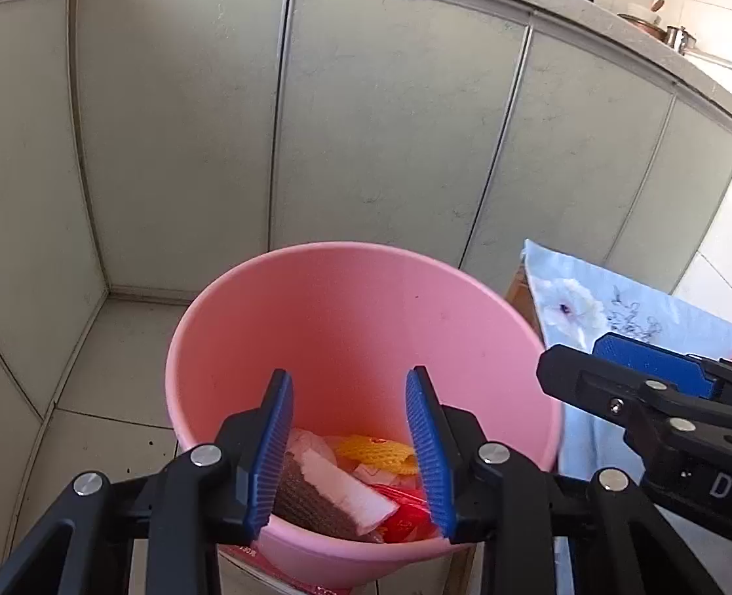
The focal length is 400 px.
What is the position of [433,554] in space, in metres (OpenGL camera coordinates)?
(0.028, -0.105, -0.140)

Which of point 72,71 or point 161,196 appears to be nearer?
point 72,71

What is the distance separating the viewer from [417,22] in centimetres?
52.4

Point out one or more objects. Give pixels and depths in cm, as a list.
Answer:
- pink bucket [355,331]: 34.1 cm
- steel wool ball [305,496]: 28.8 cm

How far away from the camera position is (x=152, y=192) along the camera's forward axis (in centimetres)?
66.4

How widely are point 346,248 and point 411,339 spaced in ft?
0.315

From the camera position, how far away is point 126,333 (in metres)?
0.767

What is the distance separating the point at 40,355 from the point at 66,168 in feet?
1.092

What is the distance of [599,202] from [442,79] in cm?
45.6

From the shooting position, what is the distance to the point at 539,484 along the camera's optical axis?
0.070 m

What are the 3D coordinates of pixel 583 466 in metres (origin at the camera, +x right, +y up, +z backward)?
(0.119, -0.093, -0.185)

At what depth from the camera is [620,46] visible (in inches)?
21.37

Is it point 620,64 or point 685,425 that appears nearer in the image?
point 685,425

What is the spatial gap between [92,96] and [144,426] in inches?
23.67

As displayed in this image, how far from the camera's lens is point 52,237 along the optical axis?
535 mm

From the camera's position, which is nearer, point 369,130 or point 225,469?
point 225,469

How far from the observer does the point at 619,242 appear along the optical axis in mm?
854

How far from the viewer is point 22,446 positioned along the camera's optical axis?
445 mm
